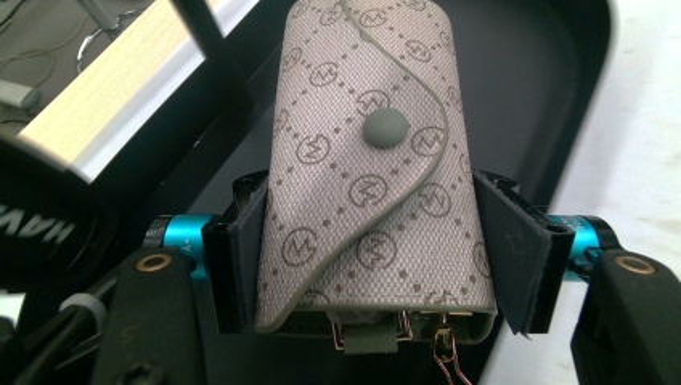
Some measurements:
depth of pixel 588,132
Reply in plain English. Depth: 6.2 inches.
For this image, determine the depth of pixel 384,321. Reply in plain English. 2.8 inches, roughly.
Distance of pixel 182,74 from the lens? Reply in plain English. Depth: 8.3 inches.
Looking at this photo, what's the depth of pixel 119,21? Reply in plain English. Close to 38.0 inches.
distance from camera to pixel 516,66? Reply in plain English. Estimated at 6.9 inches.
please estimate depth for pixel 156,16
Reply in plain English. Around 9.9 inches.
